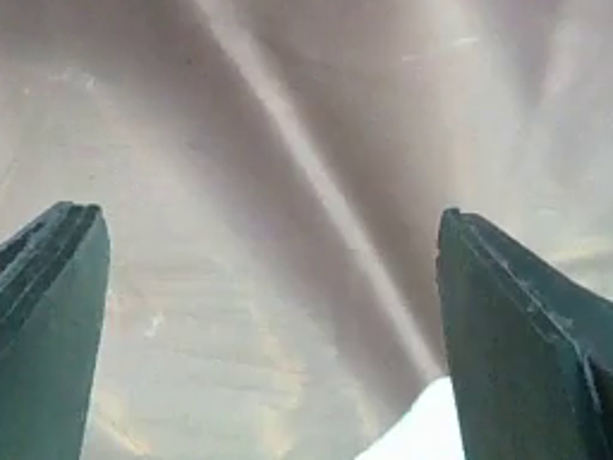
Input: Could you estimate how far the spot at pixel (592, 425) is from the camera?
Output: 8.1 centimetres
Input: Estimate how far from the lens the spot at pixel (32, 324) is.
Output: 10.6 centimetres
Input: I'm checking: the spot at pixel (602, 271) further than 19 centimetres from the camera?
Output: yes
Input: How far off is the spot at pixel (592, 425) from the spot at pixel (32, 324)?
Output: 6.0 centimetres
